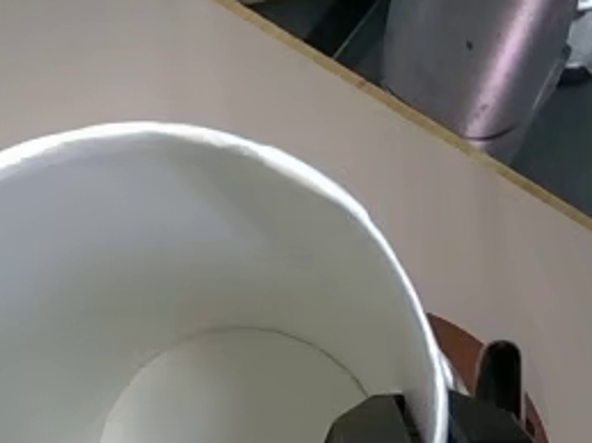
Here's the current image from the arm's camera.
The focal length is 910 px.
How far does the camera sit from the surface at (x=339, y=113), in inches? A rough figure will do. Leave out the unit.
11
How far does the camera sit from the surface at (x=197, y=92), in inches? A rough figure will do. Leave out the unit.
11
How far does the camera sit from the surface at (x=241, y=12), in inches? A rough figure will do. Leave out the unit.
12
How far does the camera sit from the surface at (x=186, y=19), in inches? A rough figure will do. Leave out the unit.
12
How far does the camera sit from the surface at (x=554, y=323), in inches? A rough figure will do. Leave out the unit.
9
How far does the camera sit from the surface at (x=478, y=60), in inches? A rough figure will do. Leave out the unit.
17
